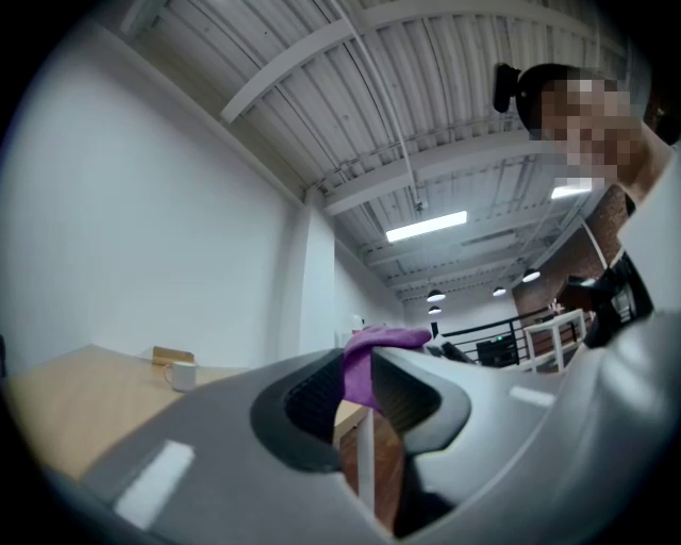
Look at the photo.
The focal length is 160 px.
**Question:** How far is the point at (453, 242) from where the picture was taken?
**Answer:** approx. 2.46 m

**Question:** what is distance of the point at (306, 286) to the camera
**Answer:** approx. 1.28 m

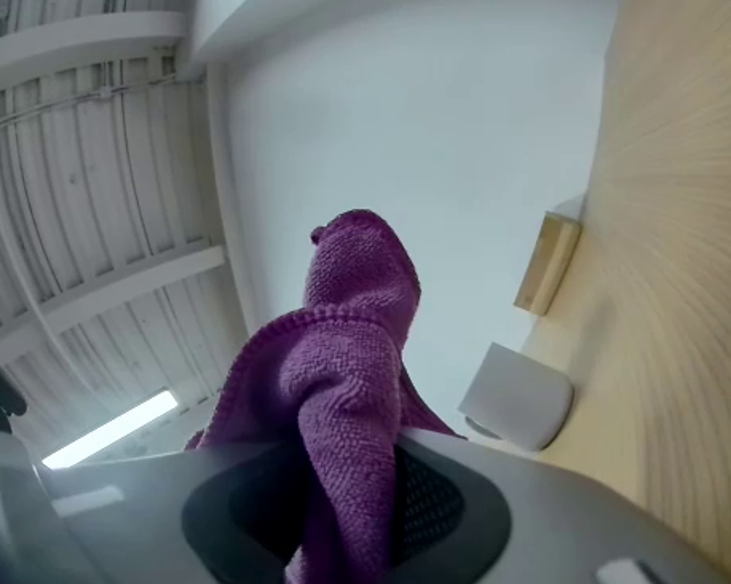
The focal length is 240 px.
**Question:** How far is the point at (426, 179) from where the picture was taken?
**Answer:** approx. 0.64 m

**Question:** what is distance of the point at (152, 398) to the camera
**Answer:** approx. 1.50 m

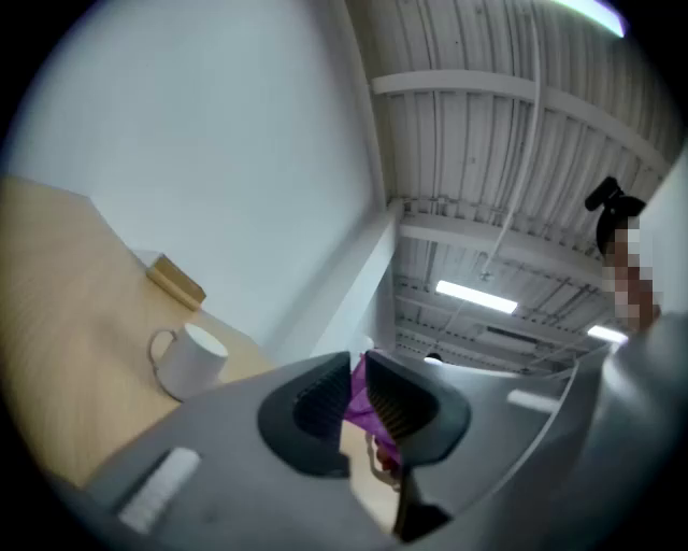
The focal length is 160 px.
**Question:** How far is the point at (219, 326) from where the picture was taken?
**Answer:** approx. 0.53 m

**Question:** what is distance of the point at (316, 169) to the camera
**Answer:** approx. 0.89 m

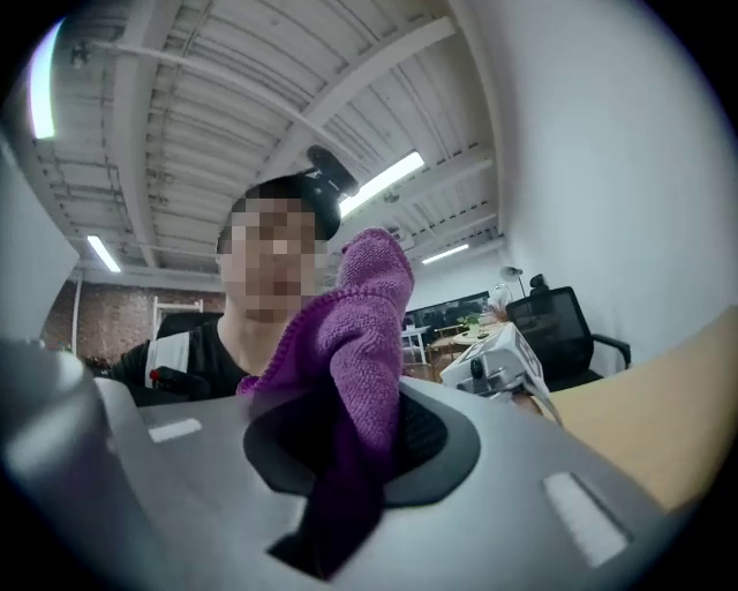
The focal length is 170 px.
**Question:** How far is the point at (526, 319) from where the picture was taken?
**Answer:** approx. 1.13 m

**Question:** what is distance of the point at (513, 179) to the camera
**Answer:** approx. 1.47 m

